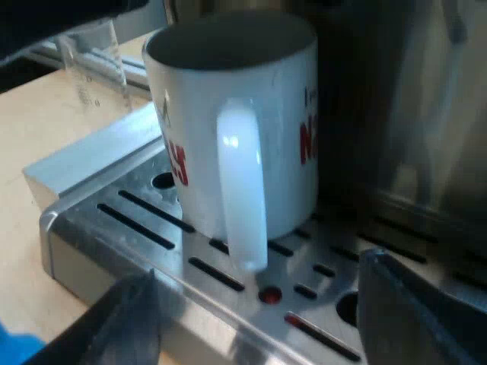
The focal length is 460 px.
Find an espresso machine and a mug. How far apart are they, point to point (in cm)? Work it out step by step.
Espresso machine: at (403, 70), depth ≈ 21.5 cm
Mug: at (232, 75), depth ≈ 18.4 cm
Offset in the image plane ≈ 7.8 cm
Depth offset = 21.5 - 18.4 = 3.1 cm
Distance = √(offset in the image plane² + depth offset²) = √(7.8² + 3.1²) = 8.4 cm
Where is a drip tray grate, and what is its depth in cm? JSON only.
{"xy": [290, 313], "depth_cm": 20.5}
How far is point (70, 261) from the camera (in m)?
0.27
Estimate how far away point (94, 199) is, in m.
0.29
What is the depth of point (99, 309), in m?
0.09
